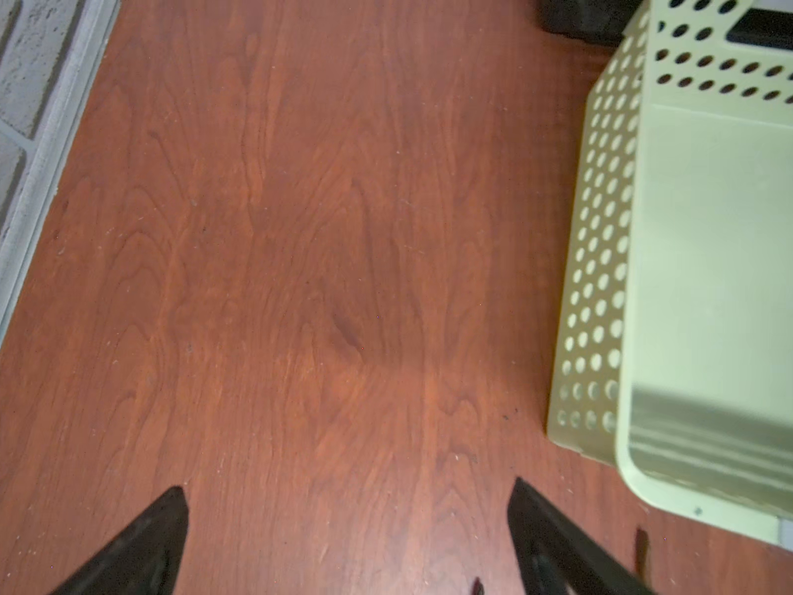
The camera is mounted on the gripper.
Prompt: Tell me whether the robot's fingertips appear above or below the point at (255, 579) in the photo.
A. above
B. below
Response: A. above

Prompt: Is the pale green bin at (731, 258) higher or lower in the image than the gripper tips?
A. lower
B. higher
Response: B. higher

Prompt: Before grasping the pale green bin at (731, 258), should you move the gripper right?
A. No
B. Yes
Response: B. Yes

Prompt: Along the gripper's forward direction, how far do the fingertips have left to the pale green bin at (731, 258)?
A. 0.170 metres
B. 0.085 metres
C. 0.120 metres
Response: A. 0.170 metres

